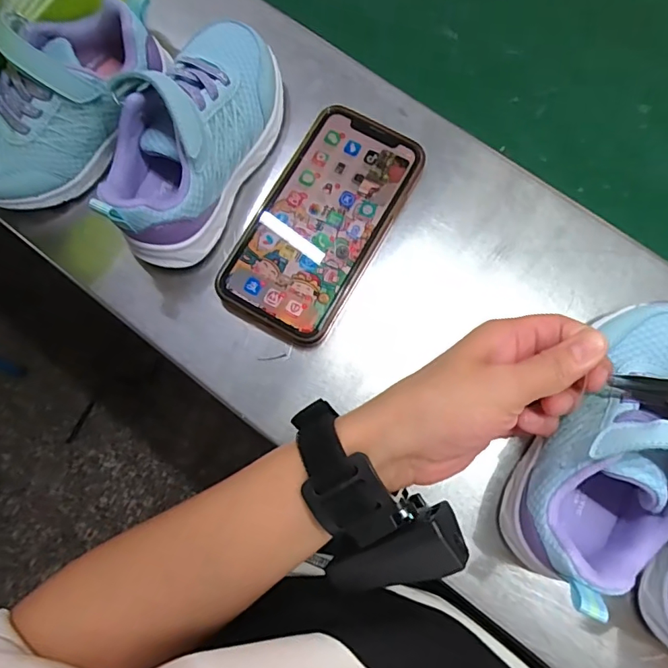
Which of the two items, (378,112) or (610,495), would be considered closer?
(610,495)

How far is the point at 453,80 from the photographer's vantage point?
0.365 m

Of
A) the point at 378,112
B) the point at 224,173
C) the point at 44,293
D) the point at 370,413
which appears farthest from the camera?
the point at 44,293

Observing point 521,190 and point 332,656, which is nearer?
point 332,656

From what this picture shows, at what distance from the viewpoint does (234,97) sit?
0.304m

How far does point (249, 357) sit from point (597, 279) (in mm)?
225

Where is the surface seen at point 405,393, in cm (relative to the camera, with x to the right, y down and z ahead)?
(3.3, 2.8, 23.4)

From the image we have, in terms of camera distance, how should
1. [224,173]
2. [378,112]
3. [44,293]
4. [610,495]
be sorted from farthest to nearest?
[44,293]
[378,112]
[224,173]
[610,495]

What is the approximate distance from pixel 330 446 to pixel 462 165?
21.1 cm

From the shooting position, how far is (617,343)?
0.269m

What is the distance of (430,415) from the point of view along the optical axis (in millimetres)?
223

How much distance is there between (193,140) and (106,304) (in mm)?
132

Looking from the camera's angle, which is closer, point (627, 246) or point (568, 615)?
point (568, 615)

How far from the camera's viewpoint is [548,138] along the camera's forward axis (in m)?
0.362

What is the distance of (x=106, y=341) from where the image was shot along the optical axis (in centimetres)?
106.0

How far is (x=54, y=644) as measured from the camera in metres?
0.235

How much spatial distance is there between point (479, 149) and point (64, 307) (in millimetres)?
960

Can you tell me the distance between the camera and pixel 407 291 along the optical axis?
0.316 meters

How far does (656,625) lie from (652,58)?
372mm

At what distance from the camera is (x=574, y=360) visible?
0.235 meters

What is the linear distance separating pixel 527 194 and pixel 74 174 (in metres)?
0.300

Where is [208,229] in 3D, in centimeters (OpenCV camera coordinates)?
(-7.9, -6.6, 31.6)

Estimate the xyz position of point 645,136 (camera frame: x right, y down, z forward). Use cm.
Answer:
(22.1, -14.1, 35.4)
